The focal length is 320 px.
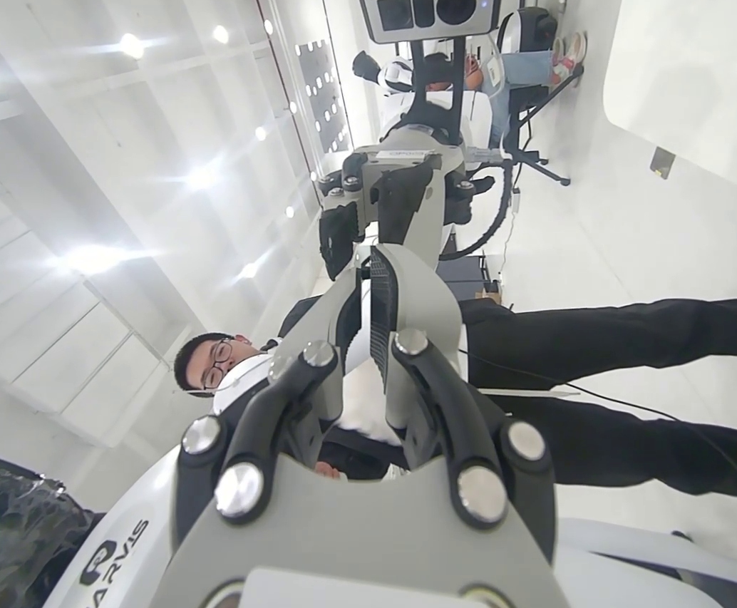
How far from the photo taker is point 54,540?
1.387ft

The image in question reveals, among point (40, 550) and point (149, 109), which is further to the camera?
point (149, 109)

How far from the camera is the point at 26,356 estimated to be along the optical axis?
2335 mm

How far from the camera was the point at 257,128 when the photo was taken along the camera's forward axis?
14.148 feet

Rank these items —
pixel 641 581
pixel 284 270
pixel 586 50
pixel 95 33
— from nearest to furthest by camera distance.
pixel 641 581 → pixel 586 50 → pixel 95 33 → pixel 284 270

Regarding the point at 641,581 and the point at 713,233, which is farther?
the point at 713,233

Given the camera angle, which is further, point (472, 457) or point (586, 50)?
point (586, 50)

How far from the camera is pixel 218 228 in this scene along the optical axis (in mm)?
3784

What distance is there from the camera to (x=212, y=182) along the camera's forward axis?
364.5cm

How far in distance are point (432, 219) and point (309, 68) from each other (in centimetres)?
616.3

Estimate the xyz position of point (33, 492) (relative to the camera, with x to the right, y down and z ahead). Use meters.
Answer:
(-0.443, 0.244, 0.446)

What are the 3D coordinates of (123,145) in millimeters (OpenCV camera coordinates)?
(-2266, -1479, 2734)

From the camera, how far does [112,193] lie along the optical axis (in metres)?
2.678

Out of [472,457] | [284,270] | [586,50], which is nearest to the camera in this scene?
[472,457]

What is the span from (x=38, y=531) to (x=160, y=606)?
0.571 meters

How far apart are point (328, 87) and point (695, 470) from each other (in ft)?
19.599

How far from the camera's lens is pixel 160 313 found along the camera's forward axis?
128.34 inches

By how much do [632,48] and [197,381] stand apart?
1133 millimetres

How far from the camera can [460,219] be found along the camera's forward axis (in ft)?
0.654

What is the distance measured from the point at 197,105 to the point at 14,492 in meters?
4.226

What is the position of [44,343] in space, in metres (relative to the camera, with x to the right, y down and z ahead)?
(-2.451, 0.282, 2.419)

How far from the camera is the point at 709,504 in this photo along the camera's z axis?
3.734ft

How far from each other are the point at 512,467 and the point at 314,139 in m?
6.066
